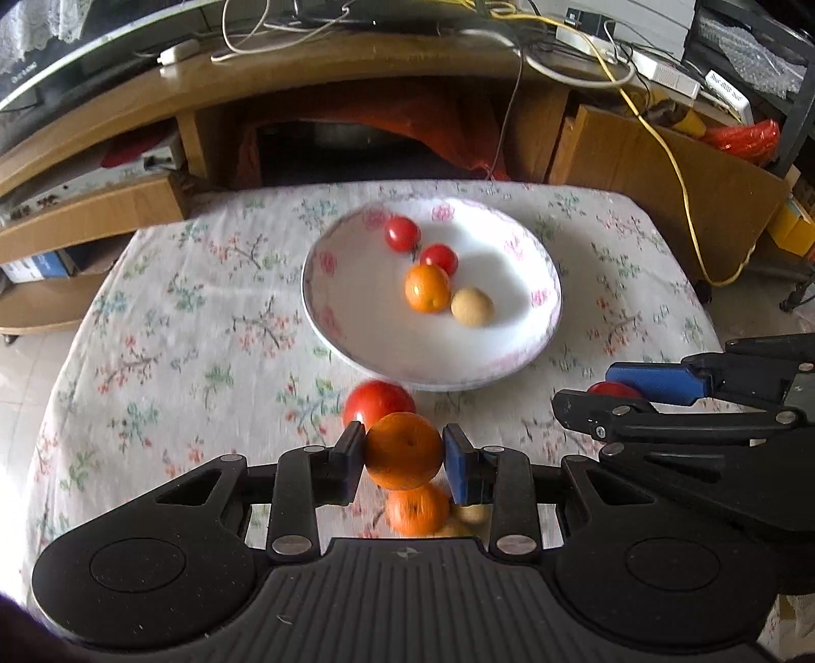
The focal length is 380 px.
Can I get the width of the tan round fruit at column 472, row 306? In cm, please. 3.1 centimeters.
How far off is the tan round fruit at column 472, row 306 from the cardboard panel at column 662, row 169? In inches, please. 13.2 inches.
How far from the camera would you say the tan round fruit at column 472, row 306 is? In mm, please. 253 millimeters.
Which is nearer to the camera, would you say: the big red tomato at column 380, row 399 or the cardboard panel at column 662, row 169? The big red tomato.
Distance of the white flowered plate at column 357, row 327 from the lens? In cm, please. 26.0 centimeters.
